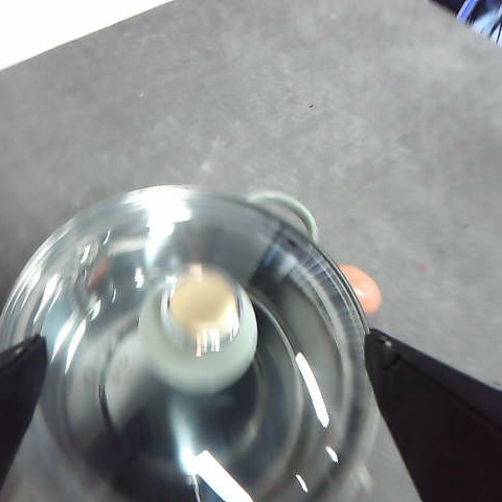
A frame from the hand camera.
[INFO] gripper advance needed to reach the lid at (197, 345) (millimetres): 109
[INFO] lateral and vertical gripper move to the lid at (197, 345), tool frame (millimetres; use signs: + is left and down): [+5, +67]
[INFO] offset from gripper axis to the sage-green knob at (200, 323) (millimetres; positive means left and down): [+3, +55]
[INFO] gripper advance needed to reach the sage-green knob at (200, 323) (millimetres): 112
